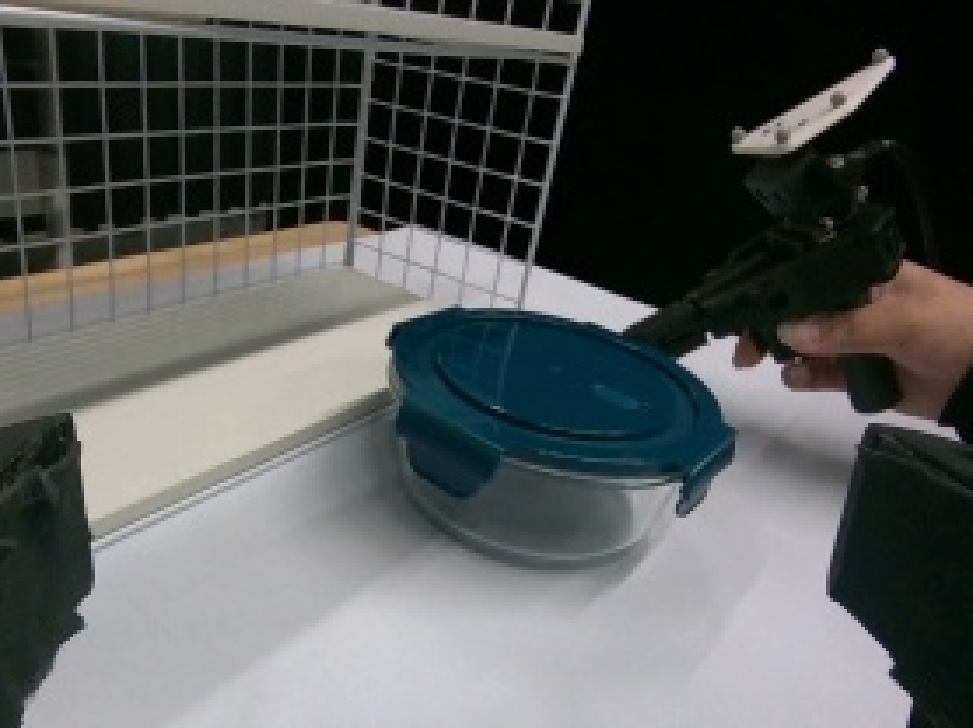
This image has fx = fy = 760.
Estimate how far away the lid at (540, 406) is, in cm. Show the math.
True size ~ 14.8 cm
Edge pixels: (399, 396), (724, 421)
Size in pixels = sqrt((724 - 399)**2 + (421 - 396)**2) = 326 px
Distance = focal length * true size / size in pixels = 760 * 14.8 / 326 = 34.5 cm
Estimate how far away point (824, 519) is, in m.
0.395
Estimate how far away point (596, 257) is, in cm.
89.4
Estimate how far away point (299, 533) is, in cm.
32.7
